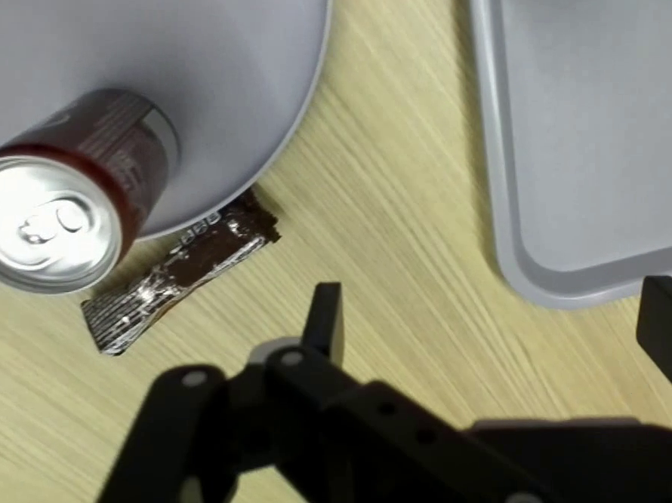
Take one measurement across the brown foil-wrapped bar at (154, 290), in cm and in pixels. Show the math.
Real span ≈ 12.3 cm
Opposite edges: (92, 335), (267, 211)
Span in pixels = √((267 - 92)² + (335 - 211)²) = 214 px
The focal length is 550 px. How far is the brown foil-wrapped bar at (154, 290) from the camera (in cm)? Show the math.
Distance = focal length · real span / span in pixels = 550 · 12.3 / 214 = 31.6 cm
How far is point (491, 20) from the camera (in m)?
0.284
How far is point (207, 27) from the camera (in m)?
0.269
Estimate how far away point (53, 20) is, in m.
0.260
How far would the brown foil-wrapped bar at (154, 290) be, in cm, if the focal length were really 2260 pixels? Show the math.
Distance = focal length · real span / span in pixels = 2260 · 12.3 / 214 = 129.9 cm
